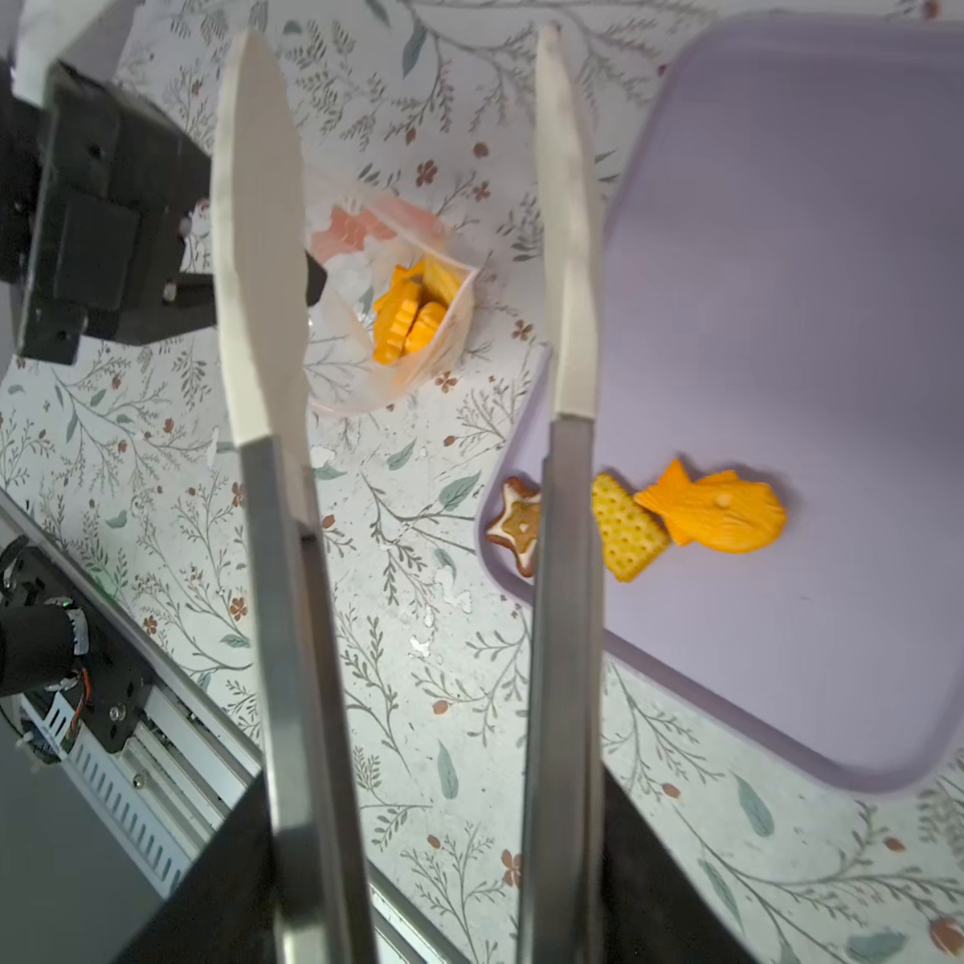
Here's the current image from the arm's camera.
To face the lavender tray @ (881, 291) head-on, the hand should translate 20.7 cm right and 4.6 cm up.
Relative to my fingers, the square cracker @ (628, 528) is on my right.
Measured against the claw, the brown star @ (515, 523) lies right.
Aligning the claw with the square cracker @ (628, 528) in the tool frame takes 9.7 cm right and 6.0 cm down.
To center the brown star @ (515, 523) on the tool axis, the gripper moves 4.2 cm right and 6.7 cm down.
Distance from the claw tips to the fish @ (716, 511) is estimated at 21.0 cm.
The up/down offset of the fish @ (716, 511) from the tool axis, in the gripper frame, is 4.1 cm down.
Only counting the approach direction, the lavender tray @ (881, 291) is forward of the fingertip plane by 19.9 cm.
